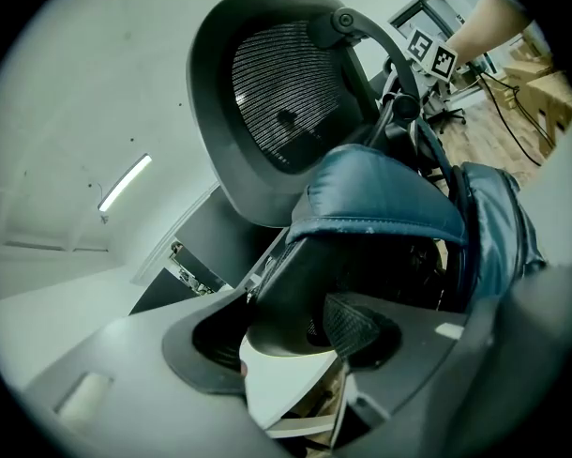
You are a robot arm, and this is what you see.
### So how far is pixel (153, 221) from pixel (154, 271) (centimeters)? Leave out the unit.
114.8

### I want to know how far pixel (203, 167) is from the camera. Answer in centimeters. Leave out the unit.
269.5

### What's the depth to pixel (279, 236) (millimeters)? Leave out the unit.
536

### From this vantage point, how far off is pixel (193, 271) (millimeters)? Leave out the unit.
738

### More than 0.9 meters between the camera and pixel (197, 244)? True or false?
False

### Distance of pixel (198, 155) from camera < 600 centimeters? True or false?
True

